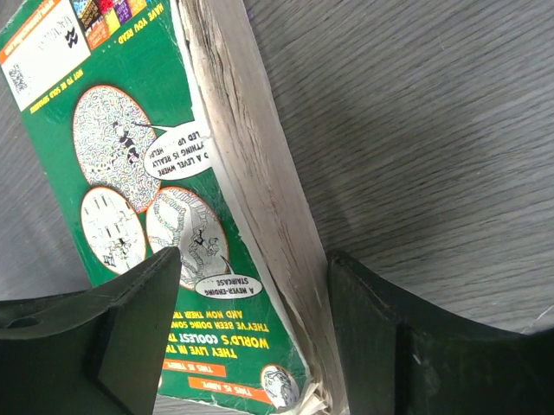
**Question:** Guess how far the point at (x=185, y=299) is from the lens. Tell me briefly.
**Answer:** Relative to the camera, the point at (x=185, y=299) sits at a depth of 158 millimetres.

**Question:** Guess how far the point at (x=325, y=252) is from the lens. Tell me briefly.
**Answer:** Relative to the camera, the point at (x=325, y=252) sits at a depth of 150 millimetres.

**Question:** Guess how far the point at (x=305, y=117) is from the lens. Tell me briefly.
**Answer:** Relative to the camera, the point at (x=305, y=117) sits at a depth of 138 millimetres.

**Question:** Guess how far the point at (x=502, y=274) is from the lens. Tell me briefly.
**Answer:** Relative to the camera, the point at (x=502, y=274) sits at a depth of 124 millimetres.

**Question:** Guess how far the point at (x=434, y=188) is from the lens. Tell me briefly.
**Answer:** Relative to the camera, the point at (x=434, y=188) sits at a depth of 126 millimetres.

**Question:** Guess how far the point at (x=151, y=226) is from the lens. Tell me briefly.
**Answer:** Relative to the camera, the point at (x=151, y=226) sits at a depth of 156 millimetres.

